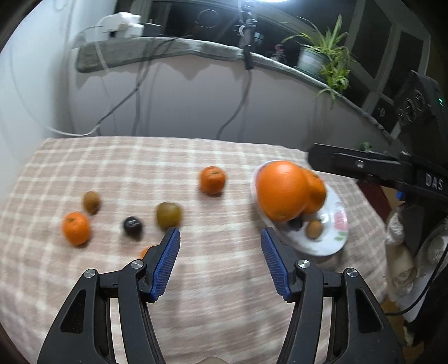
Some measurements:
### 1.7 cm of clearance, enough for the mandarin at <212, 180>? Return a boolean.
false

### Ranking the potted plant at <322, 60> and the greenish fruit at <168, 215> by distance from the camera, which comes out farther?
potted plant

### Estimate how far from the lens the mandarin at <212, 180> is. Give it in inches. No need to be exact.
9

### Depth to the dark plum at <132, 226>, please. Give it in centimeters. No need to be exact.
16

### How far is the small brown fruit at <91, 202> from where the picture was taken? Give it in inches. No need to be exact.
6

